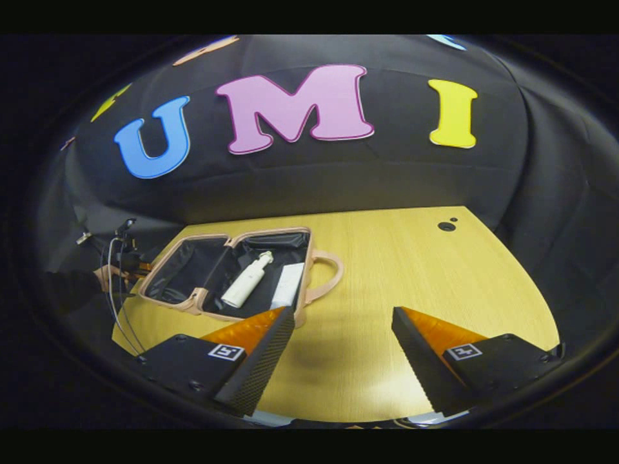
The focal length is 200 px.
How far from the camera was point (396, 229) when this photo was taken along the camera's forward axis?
1.721 ft

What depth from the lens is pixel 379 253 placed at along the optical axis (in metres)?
0.453

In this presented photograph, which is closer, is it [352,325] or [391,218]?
[352,325]

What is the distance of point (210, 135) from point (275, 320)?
568 millimetres

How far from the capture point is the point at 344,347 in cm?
26.5

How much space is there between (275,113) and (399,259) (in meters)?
0.517

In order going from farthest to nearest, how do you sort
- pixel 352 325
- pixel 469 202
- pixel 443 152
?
1. pixel 469 202
2. pixel 443 152
3. pixel 352 325

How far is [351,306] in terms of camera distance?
13.29 inches

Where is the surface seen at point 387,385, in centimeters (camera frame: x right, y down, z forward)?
(10.7, 26.5, 18.2)

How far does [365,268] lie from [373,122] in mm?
411

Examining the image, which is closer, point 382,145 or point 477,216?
point 382,145

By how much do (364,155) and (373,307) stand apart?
421 millimetres

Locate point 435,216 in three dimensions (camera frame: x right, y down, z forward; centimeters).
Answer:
(41.0, -6.9, 54.5)

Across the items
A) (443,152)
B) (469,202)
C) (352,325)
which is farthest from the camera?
(469,202)

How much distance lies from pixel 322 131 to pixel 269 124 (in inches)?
5.47

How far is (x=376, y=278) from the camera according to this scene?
1.273ft

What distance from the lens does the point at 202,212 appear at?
67.3 cm

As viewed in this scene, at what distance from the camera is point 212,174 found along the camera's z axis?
53.6 centimetres

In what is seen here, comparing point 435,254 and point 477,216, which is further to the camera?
point 477,216

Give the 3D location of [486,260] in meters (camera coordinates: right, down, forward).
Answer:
(0.464, 0.073, 0.345)

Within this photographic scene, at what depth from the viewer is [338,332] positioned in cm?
29.3

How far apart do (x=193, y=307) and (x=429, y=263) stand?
0.562 metres

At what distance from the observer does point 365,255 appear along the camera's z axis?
18.00 inches
